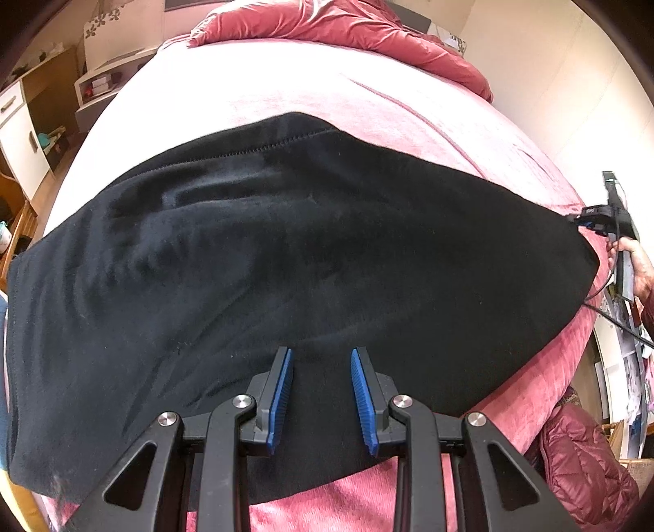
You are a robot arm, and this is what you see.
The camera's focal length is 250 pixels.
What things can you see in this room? Bed, pink bedspread, black cloth, quilted jacket, white cabinet, another gripper, a hand
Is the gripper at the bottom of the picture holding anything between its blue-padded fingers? No, nothing between its fingers
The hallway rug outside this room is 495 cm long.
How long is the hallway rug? The hallway rug is 495 cm long.
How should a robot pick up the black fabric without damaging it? Pinch it gently by an edge and lift slowly so it doesn't snag or stretch.
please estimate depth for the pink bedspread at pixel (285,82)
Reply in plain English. I'd estimate 31.6 centimetres.
